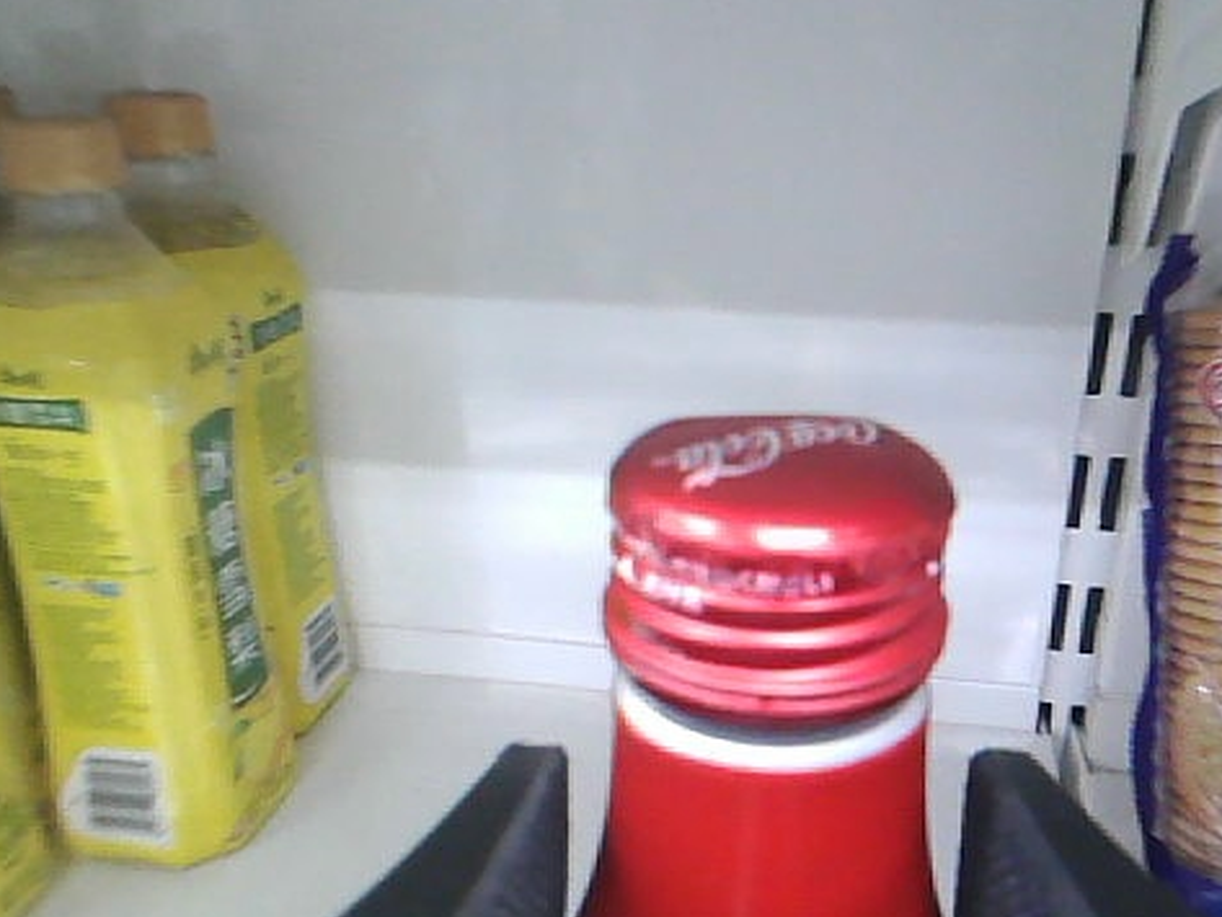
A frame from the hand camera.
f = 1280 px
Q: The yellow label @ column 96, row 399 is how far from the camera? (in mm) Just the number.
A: 329
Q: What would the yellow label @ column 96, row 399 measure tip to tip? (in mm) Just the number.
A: 165
